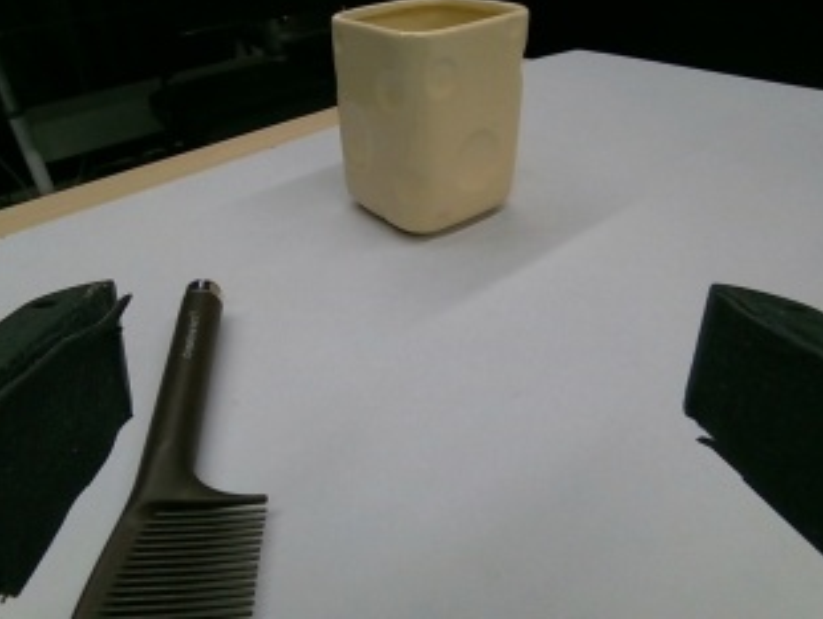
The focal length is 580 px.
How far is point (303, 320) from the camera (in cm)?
27.2
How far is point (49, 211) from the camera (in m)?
0.435
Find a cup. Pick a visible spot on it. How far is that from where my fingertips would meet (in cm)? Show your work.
Where the fingertips would meet: pixel (418, 310), depth ≈ 11.2 cm
Cup: pixel (426, 49), depth ≈ 26.1 cm
Forward = object depth - fingertip depth = 26.1 - 11.2 = 14.9 cm
Right of the fingertips ≈ 1.7 cm
Down from the fingertips ≈ -11.6 cm
Distance = sqrt(forward^2 + right^2 + down^2) = sqrt(14.9^2 + 1.7^2 + (-11.6)^2) = 19.0 cm
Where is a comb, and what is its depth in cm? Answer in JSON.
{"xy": [181, 556], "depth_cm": 17.4}
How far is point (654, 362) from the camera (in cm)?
23.7
